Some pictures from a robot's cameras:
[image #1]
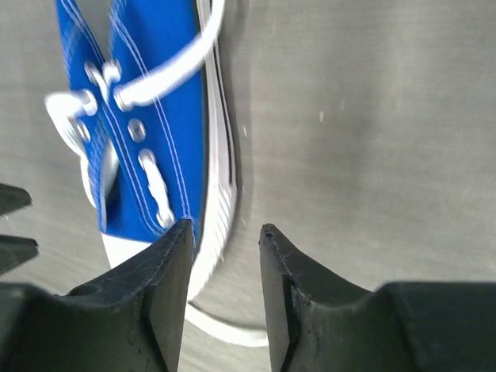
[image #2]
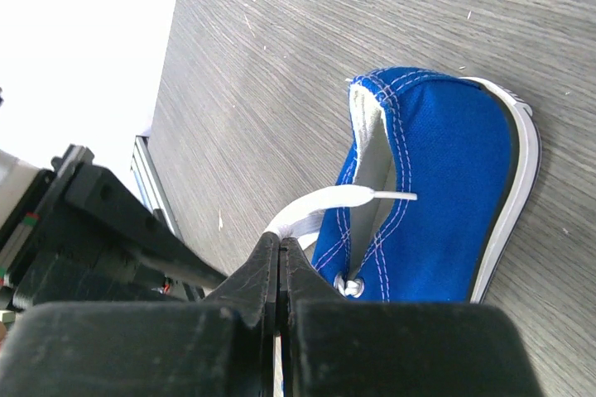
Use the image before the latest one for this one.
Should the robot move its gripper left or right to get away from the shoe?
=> right
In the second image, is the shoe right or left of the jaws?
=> right
